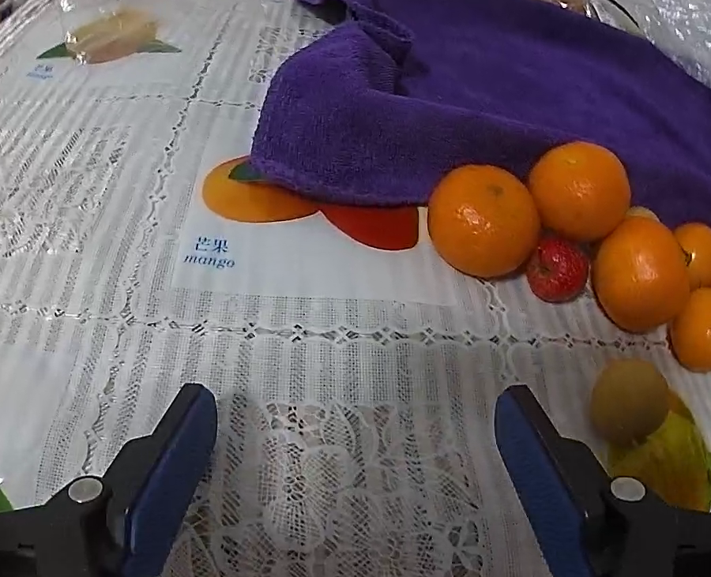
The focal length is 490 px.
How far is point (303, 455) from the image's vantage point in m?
0.123

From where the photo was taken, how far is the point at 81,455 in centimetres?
11.1

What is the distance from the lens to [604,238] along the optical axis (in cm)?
16.7

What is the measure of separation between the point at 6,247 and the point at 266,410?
0.372ft

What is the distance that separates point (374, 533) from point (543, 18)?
366 mm

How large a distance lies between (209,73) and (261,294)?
5.57 inches

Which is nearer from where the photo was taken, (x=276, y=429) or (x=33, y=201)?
(x=276, y=429)

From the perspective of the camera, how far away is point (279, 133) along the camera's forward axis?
175mm

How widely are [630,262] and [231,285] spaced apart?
137 millimetres

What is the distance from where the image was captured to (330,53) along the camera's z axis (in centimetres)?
18.3

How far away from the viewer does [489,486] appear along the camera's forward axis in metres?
0.125

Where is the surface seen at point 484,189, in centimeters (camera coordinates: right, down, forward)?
(4.4, -3.3, 16.0)

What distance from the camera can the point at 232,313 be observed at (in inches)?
5.77

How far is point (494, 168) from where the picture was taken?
0.547 ft

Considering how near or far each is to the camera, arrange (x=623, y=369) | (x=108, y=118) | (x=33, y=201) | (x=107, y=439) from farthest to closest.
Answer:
(x=108, y=118)
(x=33, y=201)
(x=623, y=369)
(x=107, y=439)

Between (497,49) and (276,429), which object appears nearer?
(276,429)

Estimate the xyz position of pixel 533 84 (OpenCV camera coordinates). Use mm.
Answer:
(113, -128, 274)
